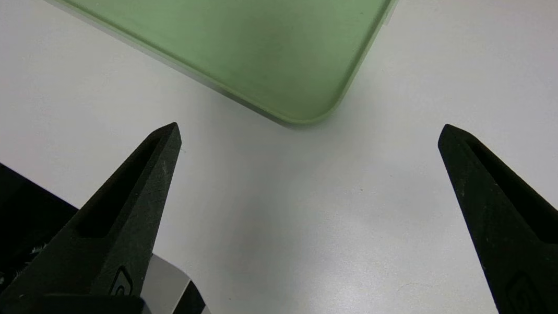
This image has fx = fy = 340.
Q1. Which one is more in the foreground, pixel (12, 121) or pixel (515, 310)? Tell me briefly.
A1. Looks like pixel (515, 310).

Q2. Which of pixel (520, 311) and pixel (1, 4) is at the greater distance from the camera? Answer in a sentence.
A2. It would be pixel (1, 4).

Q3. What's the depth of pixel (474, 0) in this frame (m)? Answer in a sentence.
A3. I'd estimate 0.272 meters.

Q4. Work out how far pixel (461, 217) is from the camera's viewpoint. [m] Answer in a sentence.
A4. Pixel (461, 217) sits about 0.261 meters away.

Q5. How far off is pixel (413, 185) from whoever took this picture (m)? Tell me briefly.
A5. Maybe 0.265 meters.

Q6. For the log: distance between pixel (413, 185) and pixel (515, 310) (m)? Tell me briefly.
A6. ~0.197 meters

